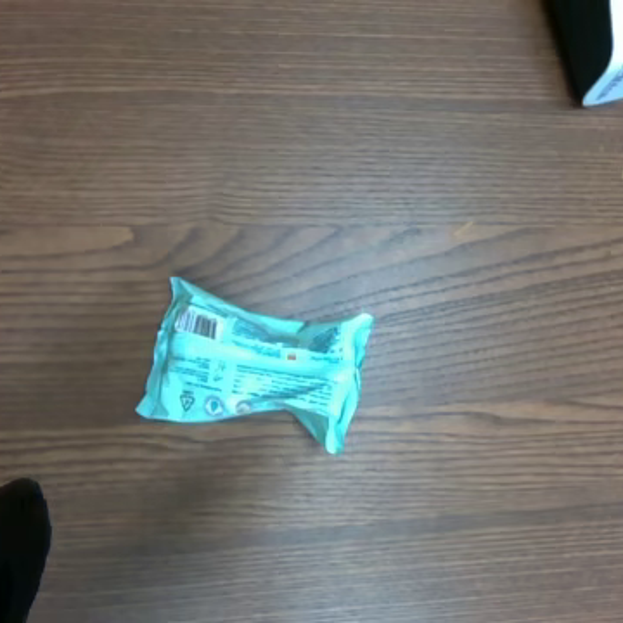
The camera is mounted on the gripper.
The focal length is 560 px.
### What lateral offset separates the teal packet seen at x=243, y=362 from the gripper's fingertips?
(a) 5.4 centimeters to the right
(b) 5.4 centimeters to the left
(b)

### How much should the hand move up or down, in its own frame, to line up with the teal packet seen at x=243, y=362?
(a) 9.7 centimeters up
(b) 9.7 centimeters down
(b)

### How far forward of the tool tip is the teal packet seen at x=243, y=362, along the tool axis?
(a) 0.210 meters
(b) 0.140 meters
(a)

